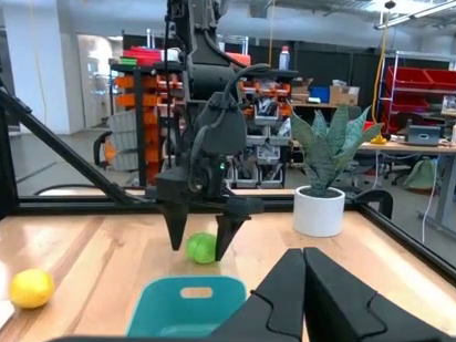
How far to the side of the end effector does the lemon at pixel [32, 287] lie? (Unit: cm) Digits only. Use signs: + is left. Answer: +27.1
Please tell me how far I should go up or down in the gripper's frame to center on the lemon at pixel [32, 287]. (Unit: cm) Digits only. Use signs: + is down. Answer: +17.4
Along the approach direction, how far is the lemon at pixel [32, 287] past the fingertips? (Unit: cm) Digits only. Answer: 23.9
